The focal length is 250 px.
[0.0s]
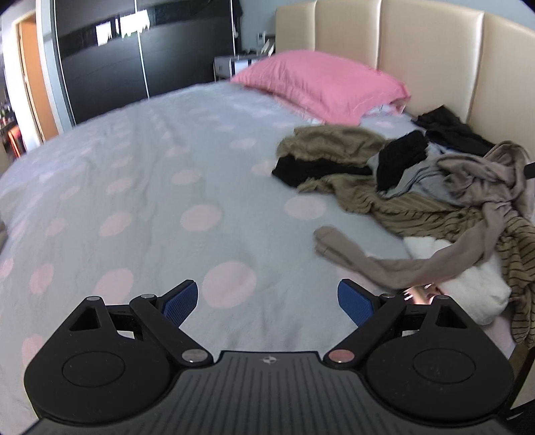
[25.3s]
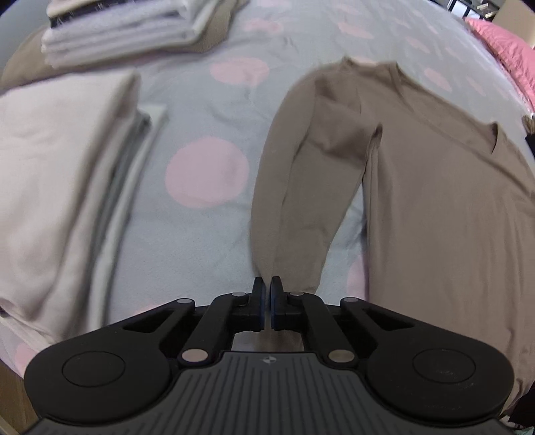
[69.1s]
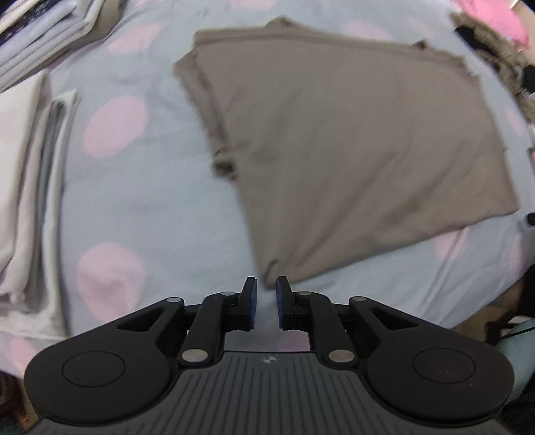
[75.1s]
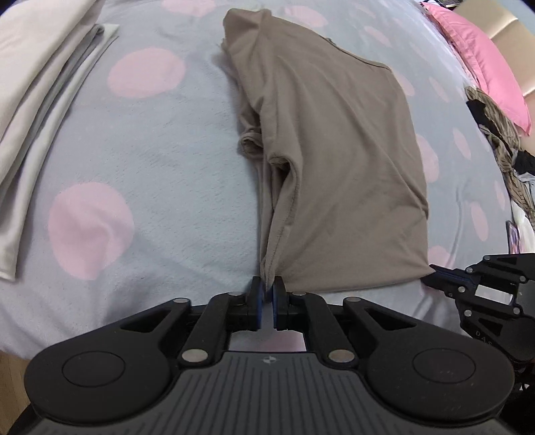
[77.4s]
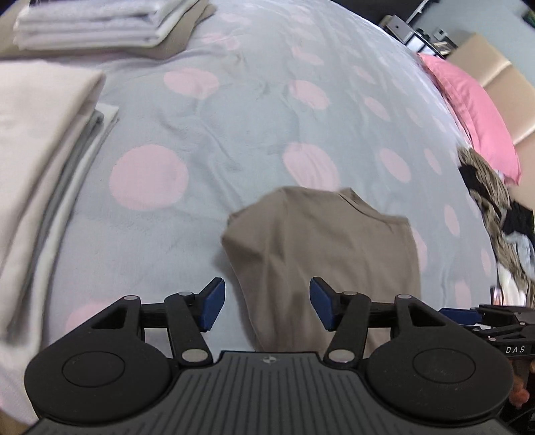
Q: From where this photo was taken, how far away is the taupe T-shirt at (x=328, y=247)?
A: Around 21.2 cm.
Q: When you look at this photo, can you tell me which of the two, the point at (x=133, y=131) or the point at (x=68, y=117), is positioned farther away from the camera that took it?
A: The point at (x=133, y=131) is the farther one.
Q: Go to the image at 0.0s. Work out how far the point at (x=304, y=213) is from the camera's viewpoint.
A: 40.1 cm.
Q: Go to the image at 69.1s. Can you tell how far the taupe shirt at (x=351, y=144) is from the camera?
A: Around 20.2 cm.
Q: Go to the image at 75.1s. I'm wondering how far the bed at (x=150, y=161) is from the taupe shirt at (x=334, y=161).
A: approx 13.8 cm
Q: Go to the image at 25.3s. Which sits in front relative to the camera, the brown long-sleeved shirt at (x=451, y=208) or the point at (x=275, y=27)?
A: The brown long-sleeved shirt at (x=451, y=208) is nearer the lens.
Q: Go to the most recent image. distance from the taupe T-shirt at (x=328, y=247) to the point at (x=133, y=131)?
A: Looks like 21.6 cm.
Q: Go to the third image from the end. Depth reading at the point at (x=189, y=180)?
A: Close to 18.5 cm.
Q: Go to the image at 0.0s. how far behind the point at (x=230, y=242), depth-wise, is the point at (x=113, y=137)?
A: 39.6 cm, approximately.
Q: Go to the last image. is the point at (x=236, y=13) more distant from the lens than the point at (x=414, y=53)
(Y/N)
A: N
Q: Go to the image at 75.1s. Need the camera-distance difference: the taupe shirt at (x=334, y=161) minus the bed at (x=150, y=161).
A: Around 3.1 cm deeper.
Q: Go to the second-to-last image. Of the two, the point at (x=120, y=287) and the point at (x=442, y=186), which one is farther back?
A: The farther one is the point at (x=442, y=186).
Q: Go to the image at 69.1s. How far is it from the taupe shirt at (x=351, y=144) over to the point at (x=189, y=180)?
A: roughly 14.0 cm
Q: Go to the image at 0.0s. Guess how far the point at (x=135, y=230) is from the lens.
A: About 37.9 cm.
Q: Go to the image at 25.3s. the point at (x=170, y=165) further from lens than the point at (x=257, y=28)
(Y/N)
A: N
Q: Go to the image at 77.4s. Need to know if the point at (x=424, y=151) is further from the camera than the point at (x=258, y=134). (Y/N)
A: Y
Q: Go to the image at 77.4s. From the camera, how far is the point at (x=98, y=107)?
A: Its depth is about 18.1 cm.
